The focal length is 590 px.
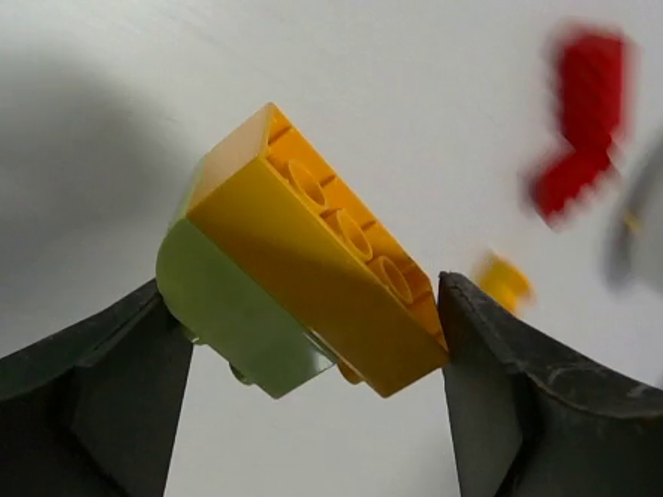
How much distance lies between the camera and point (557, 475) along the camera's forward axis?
0.224 ft

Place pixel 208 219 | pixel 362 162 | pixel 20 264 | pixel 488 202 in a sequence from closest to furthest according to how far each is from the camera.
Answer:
1. pixel 208 219
2. pixel 20 264
3. pixel 362 162
4. pixel 488 202

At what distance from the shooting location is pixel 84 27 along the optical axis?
16.5 centimetres

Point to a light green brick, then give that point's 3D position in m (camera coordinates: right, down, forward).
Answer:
(222, 294), at (-0.022, 0.009, 0.120)

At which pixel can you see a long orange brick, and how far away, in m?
[321,249], 0.116 m

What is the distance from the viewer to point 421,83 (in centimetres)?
26.2

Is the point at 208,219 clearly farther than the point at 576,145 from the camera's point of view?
No

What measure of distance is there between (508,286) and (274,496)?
179 millimetres

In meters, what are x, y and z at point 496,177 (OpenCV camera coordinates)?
(0.094, -0.041, 0.333)

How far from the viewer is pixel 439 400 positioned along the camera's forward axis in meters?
0.403

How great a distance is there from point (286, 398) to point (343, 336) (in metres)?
0.181

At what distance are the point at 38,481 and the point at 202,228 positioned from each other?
5.2cm

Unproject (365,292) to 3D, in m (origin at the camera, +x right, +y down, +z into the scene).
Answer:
(0.007, 0.009, 0.121)

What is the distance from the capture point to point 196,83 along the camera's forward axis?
7.65 inches

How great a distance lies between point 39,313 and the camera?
0.640 feet

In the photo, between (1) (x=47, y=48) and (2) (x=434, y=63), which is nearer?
(1) (x=47, y=48)

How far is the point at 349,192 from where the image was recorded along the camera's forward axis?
0.453ft

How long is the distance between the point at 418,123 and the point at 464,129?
0.118 feet

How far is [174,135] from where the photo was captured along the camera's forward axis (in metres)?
0.197
